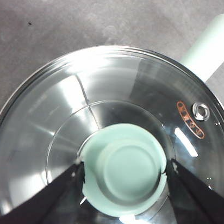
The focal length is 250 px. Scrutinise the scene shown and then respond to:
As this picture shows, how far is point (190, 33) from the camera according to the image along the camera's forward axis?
0.33 m

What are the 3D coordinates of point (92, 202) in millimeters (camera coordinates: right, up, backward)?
(-9, -44, -121)

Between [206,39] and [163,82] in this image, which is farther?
[206,39]

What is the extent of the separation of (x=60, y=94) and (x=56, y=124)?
0.02m

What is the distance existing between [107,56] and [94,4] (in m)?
0.19

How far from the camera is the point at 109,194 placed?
10.2 cm

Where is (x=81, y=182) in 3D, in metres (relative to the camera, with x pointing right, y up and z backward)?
(-0.014, -0.033, -0.117)

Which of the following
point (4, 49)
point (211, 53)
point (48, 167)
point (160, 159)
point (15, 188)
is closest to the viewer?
point (160, 159)

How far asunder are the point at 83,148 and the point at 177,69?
0.278 ft

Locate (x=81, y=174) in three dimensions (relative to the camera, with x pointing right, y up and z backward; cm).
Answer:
(-1.4, -2.9, -11.6)

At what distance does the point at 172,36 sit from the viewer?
325mm

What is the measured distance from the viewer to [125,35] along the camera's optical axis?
320mm

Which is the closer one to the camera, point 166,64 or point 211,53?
point 166,64

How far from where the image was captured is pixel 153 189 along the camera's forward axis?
4.10 inches

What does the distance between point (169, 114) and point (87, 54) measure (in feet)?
0.23

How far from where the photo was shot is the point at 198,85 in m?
0.16

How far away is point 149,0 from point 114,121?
219 millimetres

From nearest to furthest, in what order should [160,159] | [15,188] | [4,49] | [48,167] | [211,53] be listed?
[160,159] → [15,188] → [48,167] → [211,53] → [4,49]

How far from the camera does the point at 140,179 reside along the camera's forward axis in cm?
10.4

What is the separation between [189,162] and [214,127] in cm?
3.0

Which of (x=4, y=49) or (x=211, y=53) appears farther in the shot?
(x=4, y=49)

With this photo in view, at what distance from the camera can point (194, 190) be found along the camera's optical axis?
0.287 feet

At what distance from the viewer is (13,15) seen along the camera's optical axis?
12.32 inches
